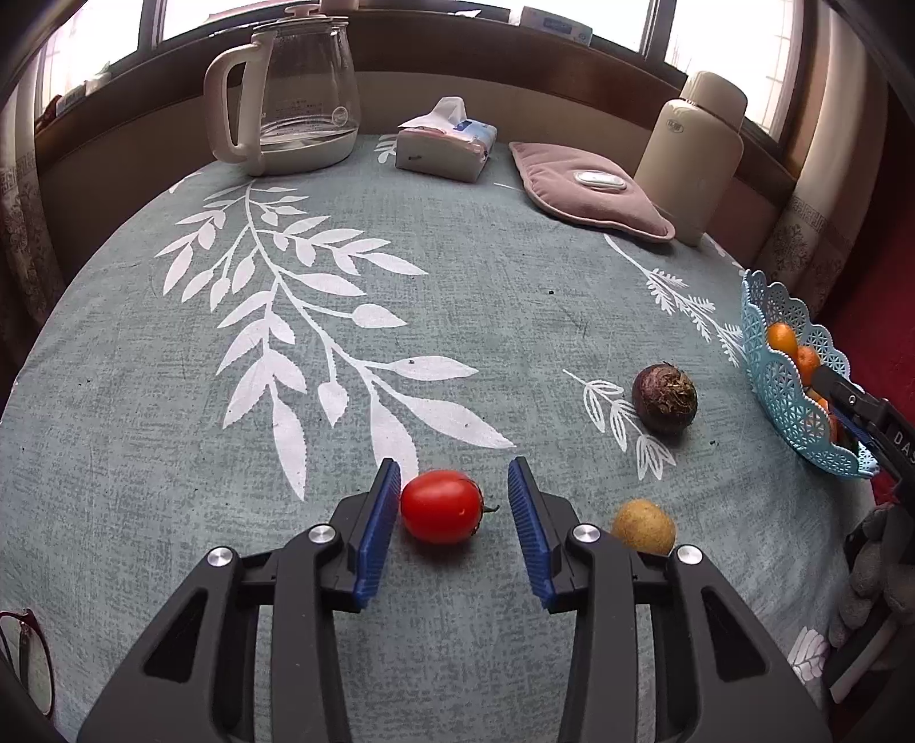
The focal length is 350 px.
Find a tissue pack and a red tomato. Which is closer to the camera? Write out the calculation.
Tissue pack: pixel (446, 143), depth ≈ 30.2 cm
Red tomato: pixel (441, 506), depth ≈ 10.4 cm
Compare the depths: 10.4 < 30.2
Closer to the camera: red tomato
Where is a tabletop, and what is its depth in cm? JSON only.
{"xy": [458, 320], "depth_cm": 19.2}
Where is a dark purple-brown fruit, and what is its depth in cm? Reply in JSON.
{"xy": [665, 398], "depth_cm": 15.6}
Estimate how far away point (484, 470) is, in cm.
14.0
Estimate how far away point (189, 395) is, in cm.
13.3
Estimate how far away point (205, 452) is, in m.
0.118
